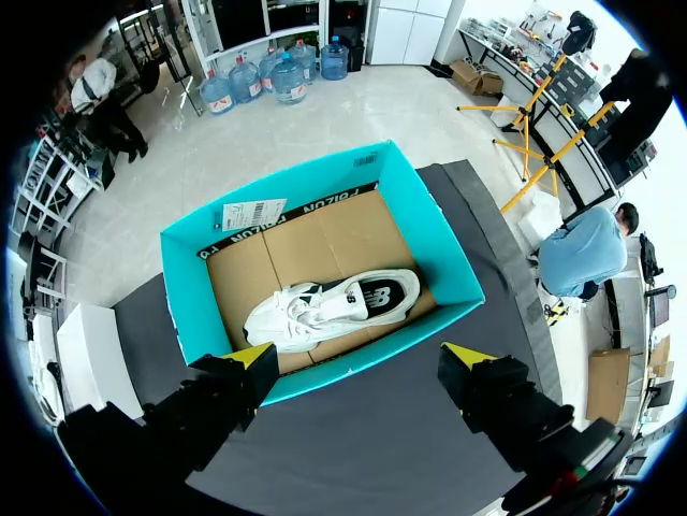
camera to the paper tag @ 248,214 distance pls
33.8 cm
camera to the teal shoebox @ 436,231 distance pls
32.0 cm
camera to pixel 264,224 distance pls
39.4 cm
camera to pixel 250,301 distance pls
38.2 cm
